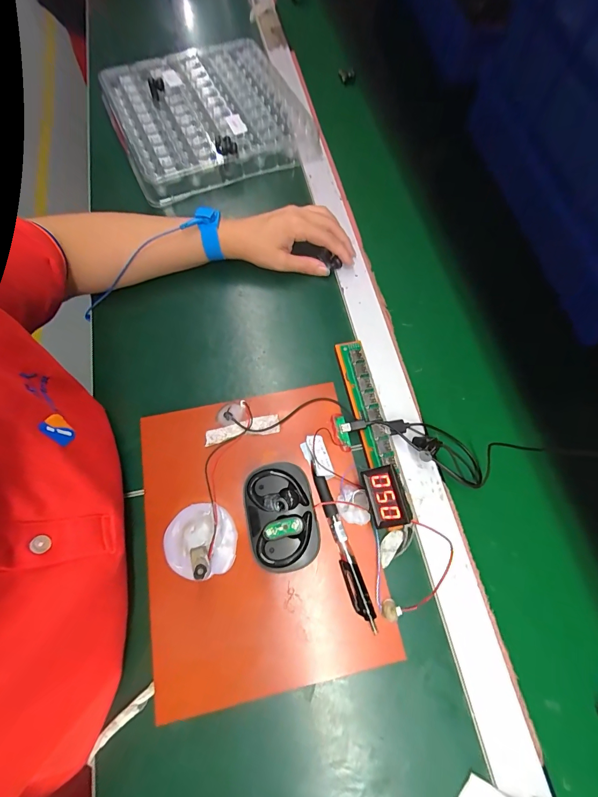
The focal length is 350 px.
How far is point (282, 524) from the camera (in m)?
0.289
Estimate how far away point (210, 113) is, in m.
0.490
